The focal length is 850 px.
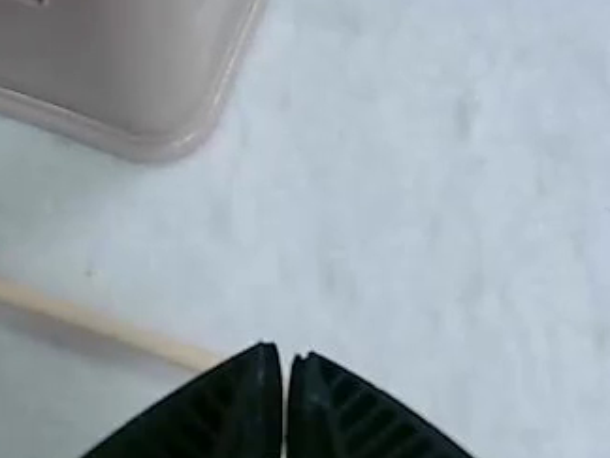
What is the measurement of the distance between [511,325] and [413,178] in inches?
1.76

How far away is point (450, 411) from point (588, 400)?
0.033m

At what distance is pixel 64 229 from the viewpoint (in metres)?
0.210

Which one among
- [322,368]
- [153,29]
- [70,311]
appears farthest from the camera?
[70,311]

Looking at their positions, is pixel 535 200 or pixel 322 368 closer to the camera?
pixel 322 368

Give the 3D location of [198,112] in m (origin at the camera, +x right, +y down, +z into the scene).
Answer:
(-0.026, -0.029, 0.214)

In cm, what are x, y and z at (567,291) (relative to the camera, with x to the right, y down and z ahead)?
(6.5, 1.5, 20.8)

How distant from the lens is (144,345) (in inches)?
7.87

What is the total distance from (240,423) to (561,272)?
0.120 meters

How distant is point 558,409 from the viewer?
198mm

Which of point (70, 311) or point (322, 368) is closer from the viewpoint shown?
point (322, 368)

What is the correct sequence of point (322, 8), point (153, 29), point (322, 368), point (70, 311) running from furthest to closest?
point (322, 8), point (70, 311), point (153, 29), point (322, 368)

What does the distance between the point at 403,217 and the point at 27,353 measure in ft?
0.314

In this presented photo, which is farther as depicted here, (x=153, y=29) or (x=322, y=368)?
(x=153, y=29)

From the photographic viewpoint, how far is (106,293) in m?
0.204

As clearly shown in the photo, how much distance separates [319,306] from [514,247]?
0.052m

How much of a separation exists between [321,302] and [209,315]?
1.06 inches

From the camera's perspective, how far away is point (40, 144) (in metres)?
0.218

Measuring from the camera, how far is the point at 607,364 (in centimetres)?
20.2

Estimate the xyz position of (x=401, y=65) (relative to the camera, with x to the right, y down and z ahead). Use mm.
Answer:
(26, -44, 229)

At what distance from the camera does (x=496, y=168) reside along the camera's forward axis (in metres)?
0.219

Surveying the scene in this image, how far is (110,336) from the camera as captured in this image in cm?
20.1

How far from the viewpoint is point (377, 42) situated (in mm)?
231
